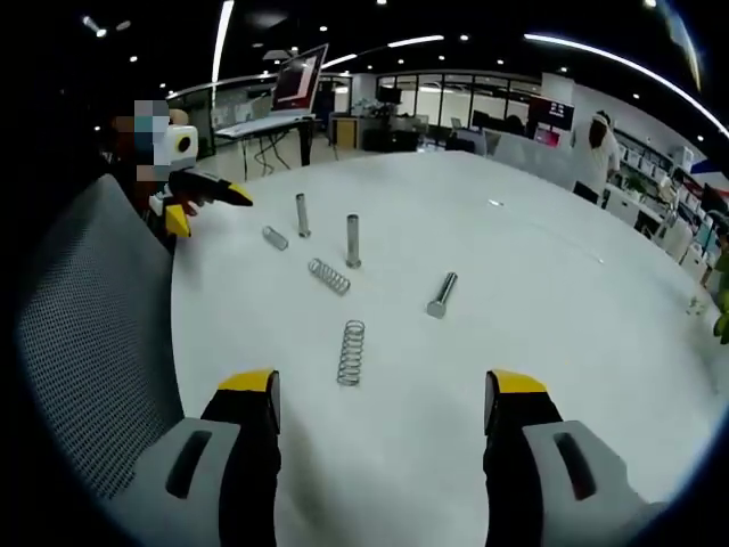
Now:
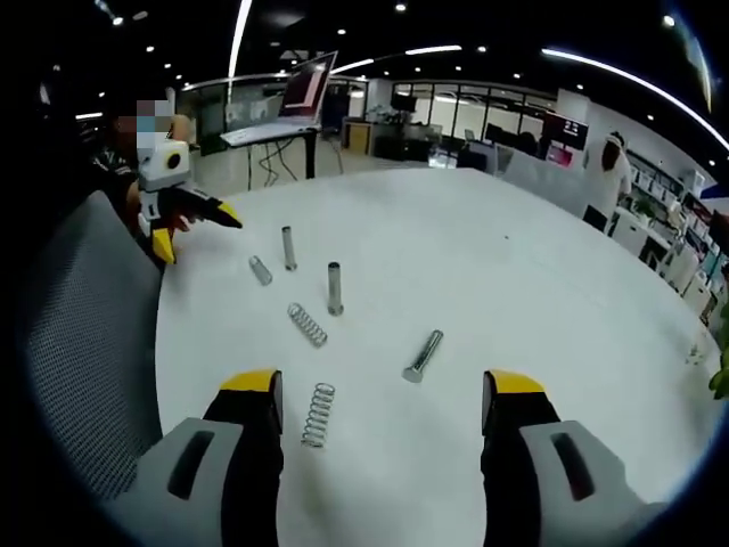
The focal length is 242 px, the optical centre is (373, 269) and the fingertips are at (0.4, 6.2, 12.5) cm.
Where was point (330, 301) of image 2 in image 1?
[349, 256]
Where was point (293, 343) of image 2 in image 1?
[316, 294]
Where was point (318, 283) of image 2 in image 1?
[333, 244]
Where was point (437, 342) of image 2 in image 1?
[453, 281]
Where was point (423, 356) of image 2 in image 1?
[443, 290]
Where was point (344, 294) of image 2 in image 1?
[361, 249]
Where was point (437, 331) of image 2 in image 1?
[452, 273]
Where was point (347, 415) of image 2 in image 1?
[375, 358]
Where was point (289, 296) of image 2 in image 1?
[308, 256]
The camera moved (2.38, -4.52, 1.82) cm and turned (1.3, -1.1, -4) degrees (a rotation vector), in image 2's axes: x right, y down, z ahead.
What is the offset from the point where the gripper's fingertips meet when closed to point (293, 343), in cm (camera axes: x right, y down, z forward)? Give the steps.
Same point in image 1: (316, 294)
Lens distortion: too large to triangulate
Depth ≈ 21.6 cm
Right of the camera ≈ -7.8 cm
Down from the camera ≈ 7.1 cm
From the fingertips = (right, down, depth) - fingertips = (-7.8, 7.1, 21.6) - (0.4, 6.2, 12.5) = (-8.2, 0.9, 9.1) cm
Would the fingertips close on that exact spot? no
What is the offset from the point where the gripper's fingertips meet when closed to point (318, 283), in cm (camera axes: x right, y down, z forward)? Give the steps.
Same point in image 1: (333, 244)
Lens distortion: small
With the camera's turn undone = (333, 244) rotated by (-1.3, 1.1, 4) degrees = (339, 247)
Parallax in y = 247 - 283 = -36 px
Pixels from centre = 247 - 269 = -22 px
Depth = (focal length × move down - pixels from centre × move ahead) / parallax = (242 × (-4.52) - (-22) × 1.82) / (-36) = (-1093.84 - (-40.04)) / (-36) = -1053.8 / (-36) = 29.3 cm
Right of the camera ≈ -6.9 cm
Down from the camera ≈ 1.7 cm
From the fingertips = (right, down, depth) - fingertips = (-6.9, 1.7, 29.3) - (0.4, 6.2, 12.5) = (-7.3, -4.5, 16.8) cm
Would the fingertips close on that exact spot? no
